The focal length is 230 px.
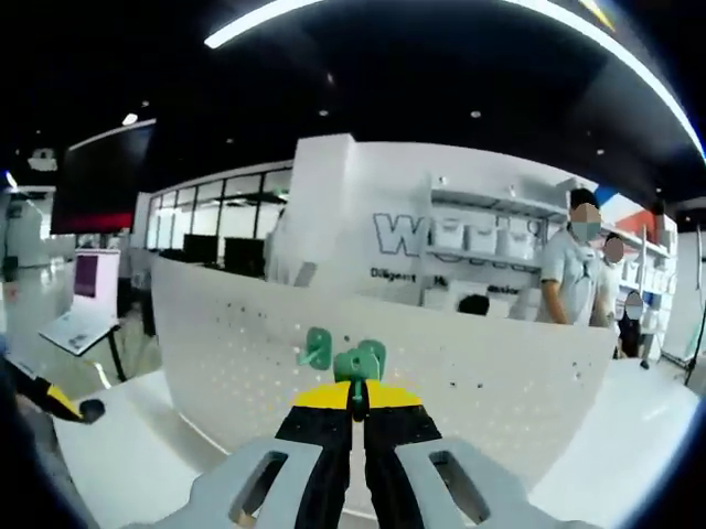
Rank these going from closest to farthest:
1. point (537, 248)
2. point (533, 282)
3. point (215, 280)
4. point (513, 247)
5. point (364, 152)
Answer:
point (215, 280), point (513, 247), point (537, 248), point (533, 282), point (364, 152)

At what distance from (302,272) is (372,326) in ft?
7.297

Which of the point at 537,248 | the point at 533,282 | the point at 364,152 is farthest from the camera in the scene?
the point at 364,152

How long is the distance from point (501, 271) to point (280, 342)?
105.05 inches

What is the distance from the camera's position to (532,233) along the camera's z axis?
2.138m

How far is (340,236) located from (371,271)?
0.547 m

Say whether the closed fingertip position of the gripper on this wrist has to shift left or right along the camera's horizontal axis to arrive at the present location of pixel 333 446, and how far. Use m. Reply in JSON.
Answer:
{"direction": "left", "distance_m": 0.018}

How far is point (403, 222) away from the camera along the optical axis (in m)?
2.597

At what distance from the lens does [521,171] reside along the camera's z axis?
2089 mm

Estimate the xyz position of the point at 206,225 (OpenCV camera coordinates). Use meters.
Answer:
(-3.114, -0.988, 4.060)

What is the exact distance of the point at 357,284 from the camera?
2807 mm

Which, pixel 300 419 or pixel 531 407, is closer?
pixel 300 419

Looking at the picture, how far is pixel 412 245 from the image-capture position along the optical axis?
8.485ft

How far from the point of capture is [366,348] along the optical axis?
0.199 meters

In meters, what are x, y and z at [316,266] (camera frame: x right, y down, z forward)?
(-0.381, -0.063, 2.144)

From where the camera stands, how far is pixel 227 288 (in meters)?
0.251

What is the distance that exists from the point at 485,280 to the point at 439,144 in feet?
5.521

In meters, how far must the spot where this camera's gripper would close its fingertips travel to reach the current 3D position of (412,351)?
0.072

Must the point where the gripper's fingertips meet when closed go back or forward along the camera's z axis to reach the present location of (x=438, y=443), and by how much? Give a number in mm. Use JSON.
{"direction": "back", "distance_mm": 75}

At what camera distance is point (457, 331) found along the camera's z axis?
17.7cm

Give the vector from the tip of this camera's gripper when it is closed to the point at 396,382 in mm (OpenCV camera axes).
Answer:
(24, 45, 67)

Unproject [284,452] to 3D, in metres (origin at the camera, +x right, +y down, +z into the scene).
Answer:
(-0.020, 0.050, 0.049)

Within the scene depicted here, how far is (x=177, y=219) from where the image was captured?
13.444ft

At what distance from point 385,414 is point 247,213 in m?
4.350

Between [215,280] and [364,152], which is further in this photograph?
[364,152]

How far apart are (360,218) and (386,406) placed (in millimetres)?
2750

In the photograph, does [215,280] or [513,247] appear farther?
[513,247]
